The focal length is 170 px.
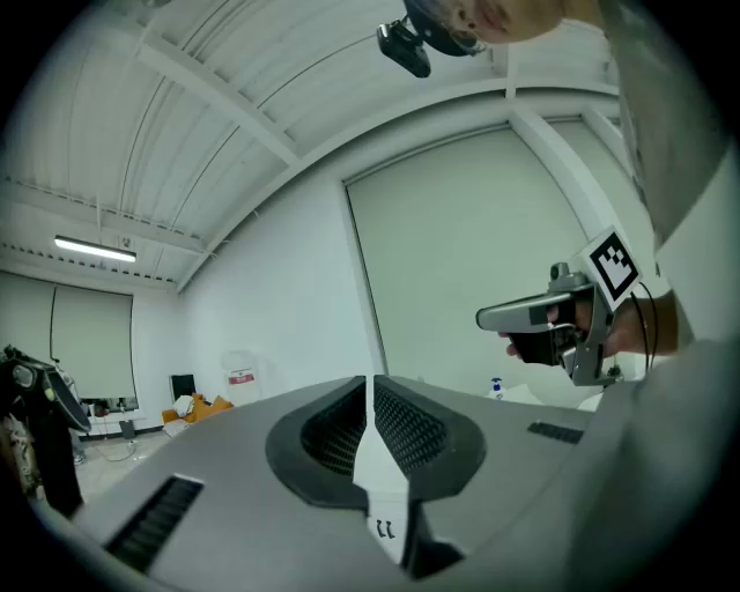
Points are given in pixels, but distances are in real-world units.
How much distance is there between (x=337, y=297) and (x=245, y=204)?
1.504m

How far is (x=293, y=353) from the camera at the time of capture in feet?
3.988

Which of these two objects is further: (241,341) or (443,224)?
(241,341)

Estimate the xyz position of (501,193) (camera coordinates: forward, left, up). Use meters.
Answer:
(0.931, -0.893, 0.694)

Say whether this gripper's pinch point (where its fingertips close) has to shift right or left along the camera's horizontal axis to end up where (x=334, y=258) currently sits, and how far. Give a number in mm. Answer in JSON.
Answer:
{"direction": "left", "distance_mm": 253}

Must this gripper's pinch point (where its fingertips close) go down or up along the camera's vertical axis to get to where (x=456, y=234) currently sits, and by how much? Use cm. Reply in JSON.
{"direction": "up", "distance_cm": 44.7}

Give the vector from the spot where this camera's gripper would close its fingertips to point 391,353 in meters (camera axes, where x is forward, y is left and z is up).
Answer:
(0.979, -0.127, -0.323)

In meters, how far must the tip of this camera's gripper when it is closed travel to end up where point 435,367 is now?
1.023

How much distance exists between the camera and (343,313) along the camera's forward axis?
108.6 cm

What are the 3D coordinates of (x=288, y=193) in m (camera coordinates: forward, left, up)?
(1.518, 0.822, 1.020)

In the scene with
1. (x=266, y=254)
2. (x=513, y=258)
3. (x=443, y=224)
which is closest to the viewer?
(x=513, y=258)

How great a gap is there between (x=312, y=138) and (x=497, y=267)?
1787 millimetres

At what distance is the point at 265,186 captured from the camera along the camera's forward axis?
4.468 feet

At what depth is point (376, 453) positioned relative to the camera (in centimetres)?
63.4

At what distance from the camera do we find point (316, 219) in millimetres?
1301

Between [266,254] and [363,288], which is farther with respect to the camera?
[266,254]

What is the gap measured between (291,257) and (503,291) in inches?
60.20

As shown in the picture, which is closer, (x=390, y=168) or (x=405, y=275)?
(x=405, y=275)

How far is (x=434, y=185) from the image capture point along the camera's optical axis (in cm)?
111.7

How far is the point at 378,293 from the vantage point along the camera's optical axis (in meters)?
1.176

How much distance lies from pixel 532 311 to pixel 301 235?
4.914 ft

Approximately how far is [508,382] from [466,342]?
0.354 metres

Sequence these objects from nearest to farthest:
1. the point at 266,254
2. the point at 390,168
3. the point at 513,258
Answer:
1. the point at 513,258
2. the point at 390,168
3. the point at 266,254

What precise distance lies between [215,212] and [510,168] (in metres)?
2.960

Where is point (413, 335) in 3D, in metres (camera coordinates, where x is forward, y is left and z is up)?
(1.054, -0.267, -0.255)

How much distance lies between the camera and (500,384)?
0.667 metres

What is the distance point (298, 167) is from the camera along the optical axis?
1259 mm
